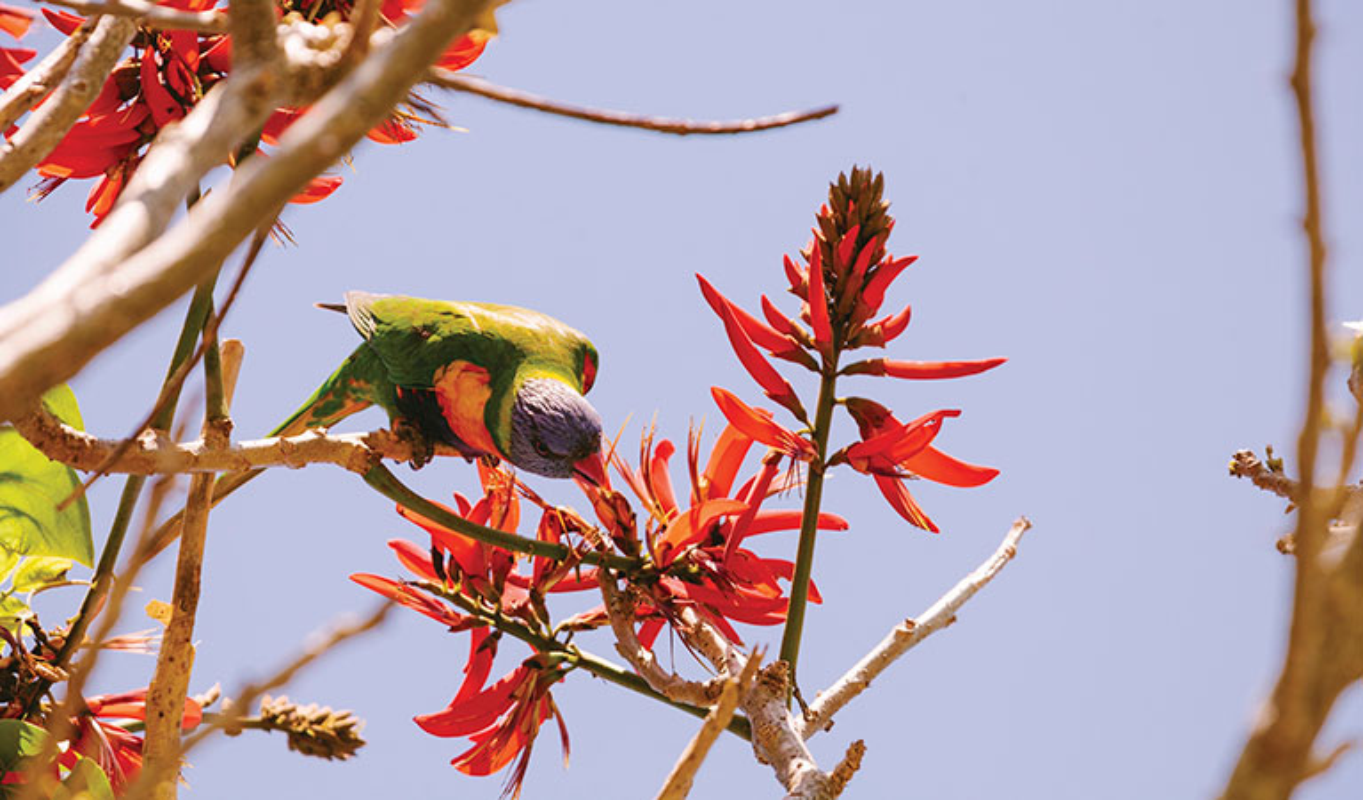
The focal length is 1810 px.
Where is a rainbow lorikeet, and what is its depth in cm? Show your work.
Position in the image: (459, 388)
Edges: (164, 523), (594, 377)
Apparent size = √((594 − 164)² + (523 − 377)²) = 454 px
True size ≈ 25.6 cm
Depth = focal length × true size / apparent size = 1810 × 25.6 / 454 = 102.1 cm
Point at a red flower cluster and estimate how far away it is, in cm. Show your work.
Position in the image: (667, 578)
Edges: (418, 717), (795, 482)
Apparent size = √((795 − 418)² + (717 − 482)²) = 444 px
True size ≈ 19.7 cm
Depth = focal length × true size / apparent size = 1810 × 19.7 / 444 = 80.3 cm
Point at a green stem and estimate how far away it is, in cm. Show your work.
Position in the image: (578, 656)
Edges: (418, 582), (749, 735)
Apparent size = √((749 − 418)² + (735 − 582)²) = 365 px
True size ≈ 15.5 cm
Depth = focal length × true size / apparent size = 1810 × 15.5 / 365 = 76.9 cm
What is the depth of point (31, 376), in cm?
43.7
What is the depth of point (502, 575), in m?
0.816
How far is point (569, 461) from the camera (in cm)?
93.7
